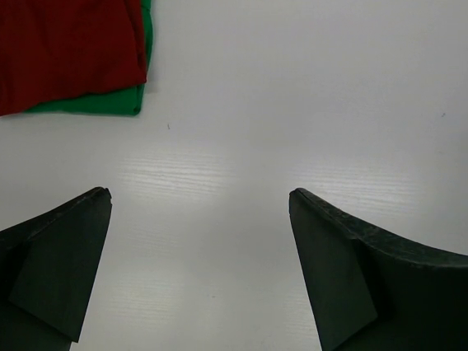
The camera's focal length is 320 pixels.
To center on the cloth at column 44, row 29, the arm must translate left.
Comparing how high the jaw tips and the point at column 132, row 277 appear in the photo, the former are higher.
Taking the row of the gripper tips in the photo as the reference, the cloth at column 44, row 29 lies above it.
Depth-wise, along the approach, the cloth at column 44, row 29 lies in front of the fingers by 27.7cm.
